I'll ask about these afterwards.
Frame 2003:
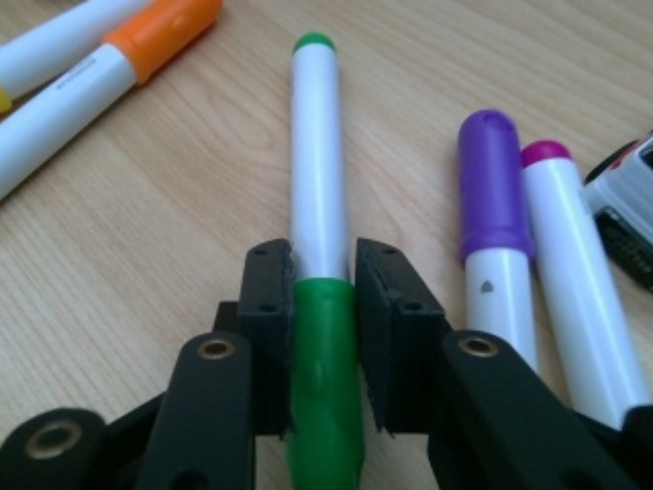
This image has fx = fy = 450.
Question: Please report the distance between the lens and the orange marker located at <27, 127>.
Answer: 118mm

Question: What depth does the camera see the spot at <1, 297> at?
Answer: 109mm

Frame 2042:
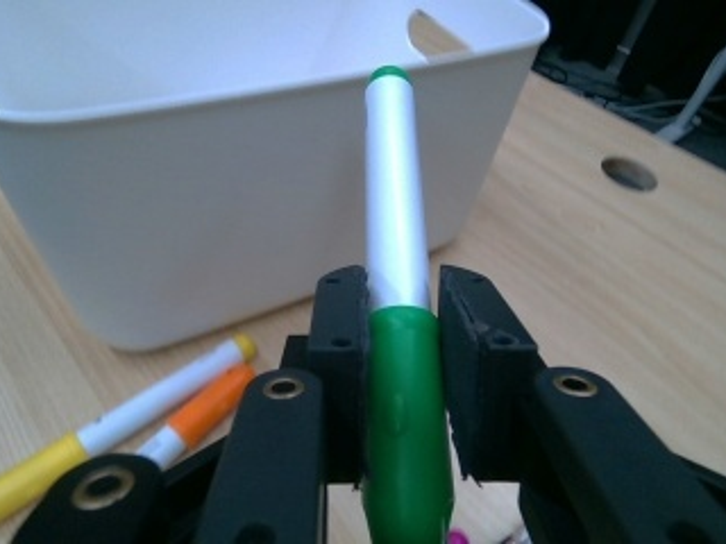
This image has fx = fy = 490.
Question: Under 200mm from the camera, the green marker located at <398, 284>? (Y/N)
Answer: Y

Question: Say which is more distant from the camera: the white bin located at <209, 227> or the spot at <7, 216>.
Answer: The spot at <7, 216>

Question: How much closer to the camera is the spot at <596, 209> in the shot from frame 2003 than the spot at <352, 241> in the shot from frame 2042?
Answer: 142mm

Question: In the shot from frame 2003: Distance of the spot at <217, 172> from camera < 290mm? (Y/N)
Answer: Y

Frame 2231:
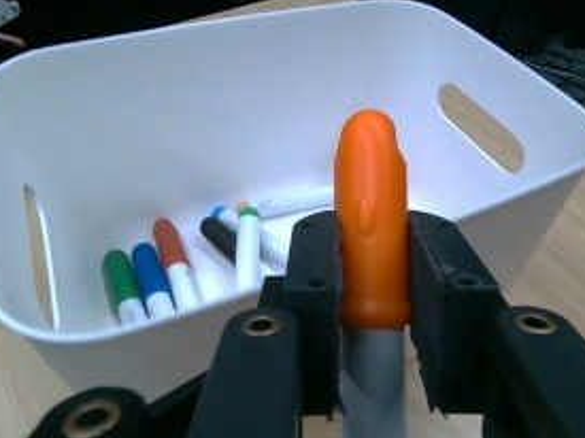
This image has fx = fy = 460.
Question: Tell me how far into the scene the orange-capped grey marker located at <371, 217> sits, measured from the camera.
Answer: 96mm

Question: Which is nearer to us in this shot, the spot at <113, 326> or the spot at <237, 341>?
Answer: The spot at <237, 341>

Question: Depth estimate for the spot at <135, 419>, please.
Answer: 58mm

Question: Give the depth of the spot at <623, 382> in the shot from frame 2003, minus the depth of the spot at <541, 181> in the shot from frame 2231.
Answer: -76mm

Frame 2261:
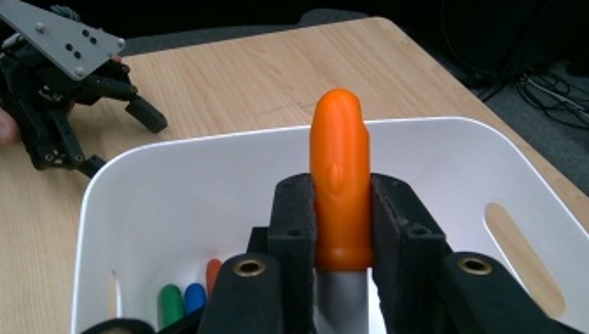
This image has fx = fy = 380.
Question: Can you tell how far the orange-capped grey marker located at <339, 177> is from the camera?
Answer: 98mm

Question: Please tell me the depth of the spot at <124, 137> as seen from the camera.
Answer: 406mm

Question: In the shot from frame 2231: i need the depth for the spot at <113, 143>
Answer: 288mm

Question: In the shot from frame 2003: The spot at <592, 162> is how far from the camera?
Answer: 145mm

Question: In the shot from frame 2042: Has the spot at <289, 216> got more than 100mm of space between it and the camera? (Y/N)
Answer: Y

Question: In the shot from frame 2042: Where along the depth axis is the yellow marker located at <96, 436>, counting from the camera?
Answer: 215mm

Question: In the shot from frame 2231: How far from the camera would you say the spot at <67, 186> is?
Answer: 279mm

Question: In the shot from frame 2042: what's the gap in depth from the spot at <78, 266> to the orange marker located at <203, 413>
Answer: 35mm

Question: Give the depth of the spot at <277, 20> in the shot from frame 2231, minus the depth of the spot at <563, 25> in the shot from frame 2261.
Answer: -1261mm

